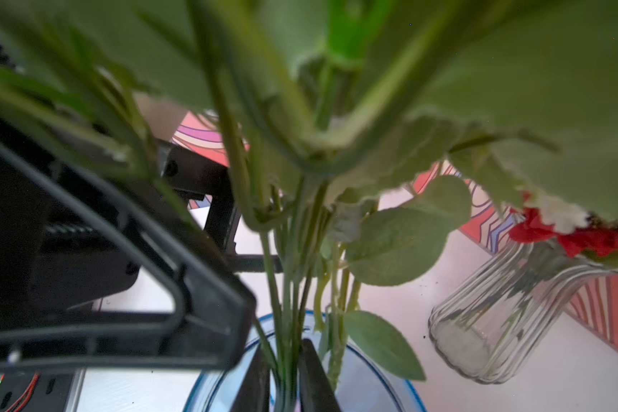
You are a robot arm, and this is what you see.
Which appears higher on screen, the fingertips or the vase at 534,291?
In the picture, the vase at 534,291 appears higher than the fingertips.
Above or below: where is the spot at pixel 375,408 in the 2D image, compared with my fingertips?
In the 2D image, the spot at pixel 375,408 is below the fingertips.
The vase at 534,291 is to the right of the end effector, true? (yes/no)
yes
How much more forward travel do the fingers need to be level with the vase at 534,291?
12.4 cm ahead.
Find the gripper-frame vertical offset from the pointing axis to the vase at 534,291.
It's 8.4 cm down.
